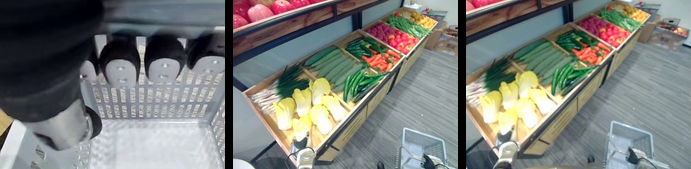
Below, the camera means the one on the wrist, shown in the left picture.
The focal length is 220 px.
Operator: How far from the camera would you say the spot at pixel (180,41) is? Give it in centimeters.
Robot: approx. 8.9 centimeters
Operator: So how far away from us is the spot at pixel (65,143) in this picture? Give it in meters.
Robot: approx. 0.100 meters
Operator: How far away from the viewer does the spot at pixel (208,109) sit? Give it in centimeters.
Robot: approx. 36.2 centimeters
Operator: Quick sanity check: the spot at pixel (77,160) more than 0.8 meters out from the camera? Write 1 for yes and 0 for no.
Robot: 0
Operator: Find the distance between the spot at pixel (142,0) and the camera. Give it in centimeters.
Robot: approx. 7.3 centimeters
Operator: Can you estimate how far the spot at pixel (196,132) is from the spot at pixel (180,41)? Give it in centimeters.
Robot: approx. 33.6 centimeters
